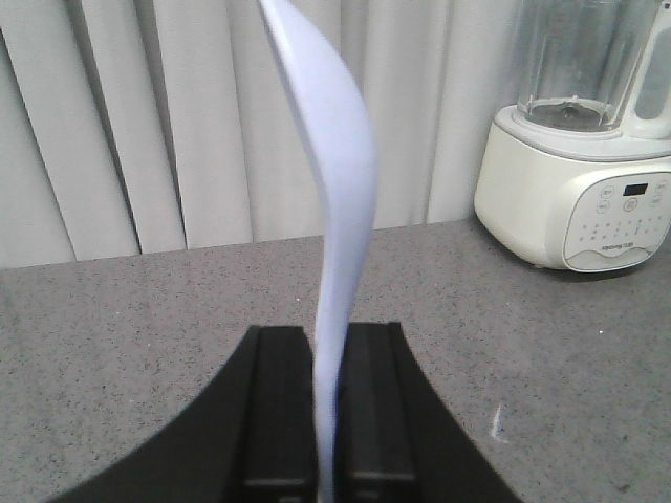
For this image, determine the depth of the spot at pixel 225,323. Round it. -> 23 in.
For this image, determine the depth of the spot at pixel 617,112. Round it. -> 25 in.
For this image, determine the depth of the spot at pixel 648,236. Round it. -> 25 in.
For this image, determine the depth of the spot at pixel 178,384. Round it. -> 20 in.
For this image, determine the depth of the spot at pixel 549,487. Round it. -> 17 in.
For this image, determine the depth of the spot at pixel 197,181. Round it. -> 27 in.
